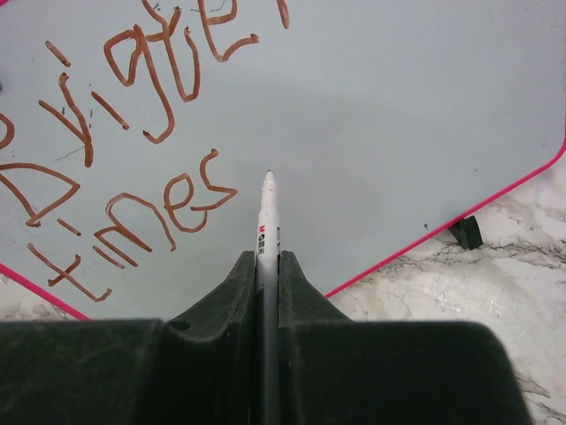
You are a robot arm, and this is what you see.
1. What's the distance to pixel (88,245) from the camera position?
Approximately 9.2 in
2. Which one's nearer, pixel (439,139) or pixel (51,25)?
Pixel (51,25)
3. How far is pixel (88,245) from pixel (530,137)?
Approximately 13.8 in
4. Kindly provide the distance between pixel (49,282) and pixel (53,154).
Approximately 3.9 in
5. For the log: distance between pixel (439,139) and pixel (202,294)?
Approximately 8.8 in
